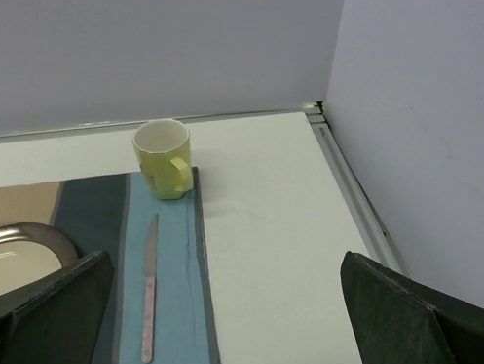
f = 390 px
1. Does dragging the cup leftward take it away from the middle of the image?
1) no 2) yes
2)
2. Which way should the cup slide to get closer to the centre of the photo, left or right?
1) left 2) right
2)
